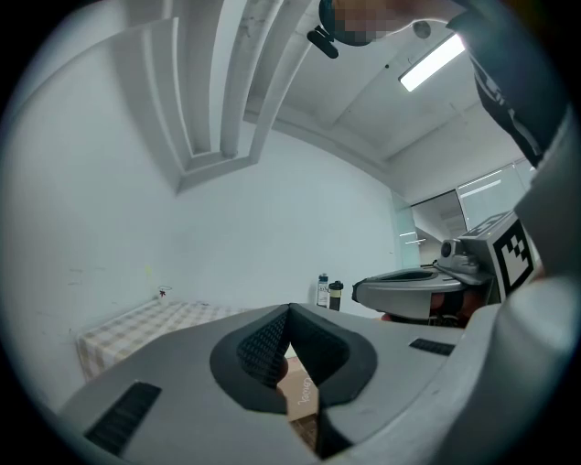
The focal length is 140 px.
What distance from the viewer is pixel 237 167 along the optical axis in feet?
3.315

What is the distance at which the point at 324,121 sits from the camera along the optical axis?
1754 mm

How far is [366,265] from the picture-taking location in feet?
4.408

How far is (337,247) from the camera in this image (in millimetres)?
1227

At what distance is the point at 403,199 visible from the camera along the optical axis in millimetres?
2155

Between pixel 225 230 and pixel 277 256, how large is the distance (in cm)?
40.8

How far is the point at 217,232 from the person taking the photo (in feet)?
2.805

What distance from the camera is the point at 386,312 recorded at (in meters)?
0.102

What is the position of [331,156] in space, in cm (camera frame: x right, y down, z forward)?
(50.5, -94.2, 153.1)

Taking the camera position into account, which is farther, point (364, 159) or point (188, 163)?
point (364, 159)

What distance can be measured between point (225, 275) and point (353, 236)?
3.999 feet

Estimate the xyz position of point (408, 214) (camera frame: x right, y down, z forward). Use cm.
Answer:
(225.9, -34.3, 215.3)

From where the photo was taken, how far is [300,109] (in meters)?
1.702

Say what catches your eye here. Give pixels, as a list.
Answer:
- table [127, 329]

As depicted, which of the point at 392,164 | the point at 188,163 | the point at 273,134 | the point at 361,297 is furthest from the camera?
the point at 392,164

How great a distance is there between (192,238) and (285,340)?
93.3 cm

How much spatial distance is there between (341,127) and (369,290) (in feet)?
9.271

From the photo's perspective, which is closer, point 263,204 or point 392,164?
point 263,204
